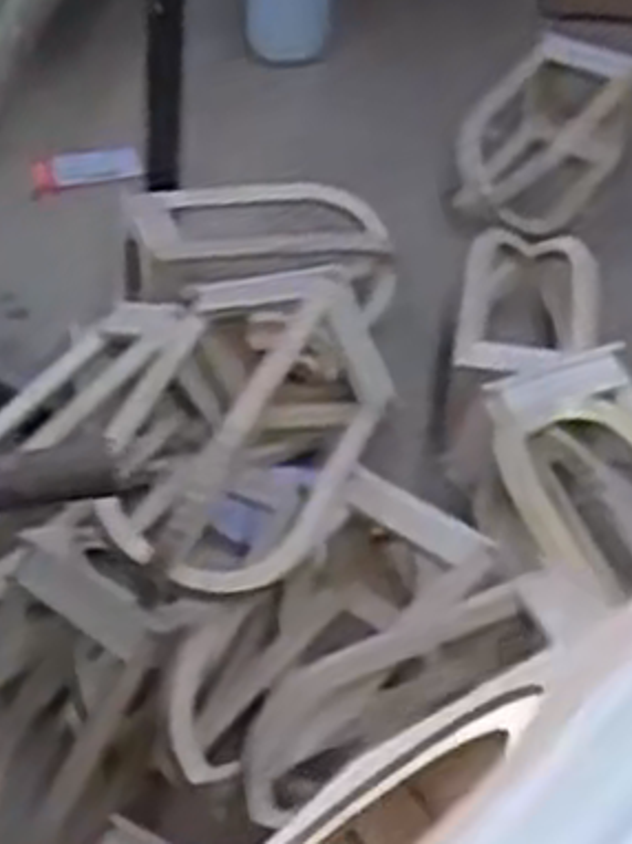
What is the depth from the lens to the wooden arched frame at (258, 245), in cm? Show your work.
Edges: (126, 231), (394, 259)
True span parallel to the image plane ≈ 25.9 cm
Span in pixels = sqrt((394 - 126)^2 + (259 - 231)^2) = 269 px
Focal length ≈ 1640 px
Depth = focal length * true span / span in pixels = 1640 * 25.9 / 269 = 157.9 cm
